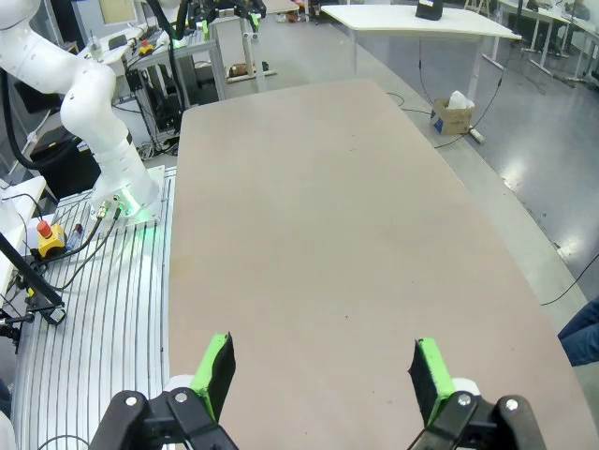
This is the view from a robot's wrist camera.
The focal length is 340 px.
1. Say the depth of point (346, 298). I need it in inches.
approximately 20.0 inches
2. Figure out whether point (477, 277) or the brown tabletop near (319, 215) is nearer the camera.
point (477, 277)
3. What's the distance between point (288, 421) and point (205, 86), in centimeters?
approximately 282.4 centimeters
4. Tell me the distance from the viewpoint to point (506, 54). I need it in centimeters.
approximately 359.5 centimeters
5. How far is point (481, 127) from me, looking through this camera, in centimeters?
approximately 239.7 centimeters
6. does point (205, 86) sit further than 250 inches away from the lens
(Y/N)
N
